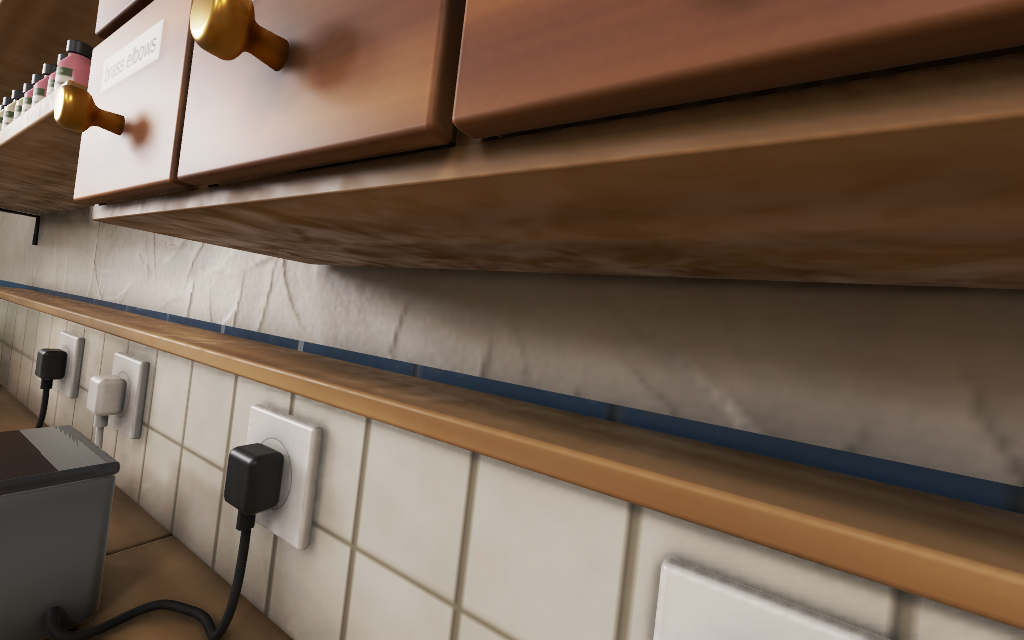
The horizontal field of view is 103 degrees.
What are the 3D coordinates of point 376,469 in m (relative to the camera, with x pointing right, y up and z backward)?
(-0.085, -0.093, -0.257)

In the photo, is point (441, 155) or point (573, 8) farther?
point (441, 155)

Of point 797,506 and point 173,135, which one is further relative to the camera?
point 173,135

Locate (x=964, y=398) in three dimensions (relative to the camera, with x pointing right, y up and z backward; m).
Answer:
(0.197, -0.034, -0.179)

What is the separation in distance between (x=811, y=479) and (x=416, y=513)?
0.653 feet

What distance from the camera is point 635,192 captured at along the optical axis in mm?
108

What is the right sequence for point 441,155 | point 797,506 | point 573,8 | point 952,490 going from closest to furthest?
1. point 573,8
2. point 441,155
3. point 797,506
4. point 952,490

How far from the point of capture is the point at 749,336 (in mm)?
223

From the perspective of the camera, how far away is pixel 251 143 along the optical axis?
15.2 centimetres

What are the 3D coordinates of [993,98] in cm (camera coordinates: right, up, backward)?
(7.1, 3.3, -6.1)

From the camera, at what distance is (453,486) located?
225mm

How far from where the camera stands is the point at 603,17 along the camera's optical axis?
82 millimetres

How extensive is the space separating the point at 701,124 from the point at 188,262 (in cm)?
71.5

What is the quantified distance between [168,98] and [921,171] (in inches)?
11.02

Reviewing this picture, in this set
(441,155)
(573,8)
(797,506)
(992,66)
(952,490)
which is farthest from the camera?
(952,490)

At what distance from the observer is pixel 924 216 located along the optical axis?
10.1cm

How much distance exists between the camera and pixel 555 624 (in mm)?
190

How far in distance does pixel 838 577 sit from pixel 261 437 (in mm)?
344

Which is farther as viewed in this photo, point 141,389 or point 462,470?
point 141,389

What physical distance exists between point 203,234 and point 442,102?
268 mm

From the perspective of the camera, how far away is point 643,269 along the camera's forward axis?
0.731 feet

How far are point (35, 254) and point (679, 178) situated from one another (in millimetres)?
1599

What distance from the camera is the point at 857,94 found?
69 mm
